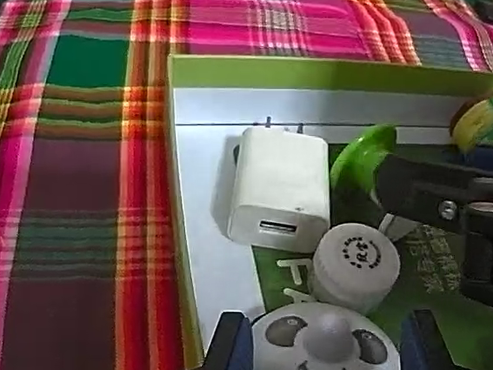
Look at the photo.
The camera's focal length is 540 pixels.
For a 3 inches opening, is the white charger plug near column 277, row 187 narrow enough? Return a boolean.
True
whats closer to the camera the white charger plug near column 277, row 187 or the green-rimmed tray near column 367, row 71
In the comparison between the white charger plug near column 277, row 187 and the green-rimmed tray near column 367, row 71, the closer to the camera is the white charger plug.
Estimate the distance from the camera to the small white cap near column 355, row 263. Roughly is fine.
The z-distance from the camera to the small white cap near column 355, row 263 is 6 inches.
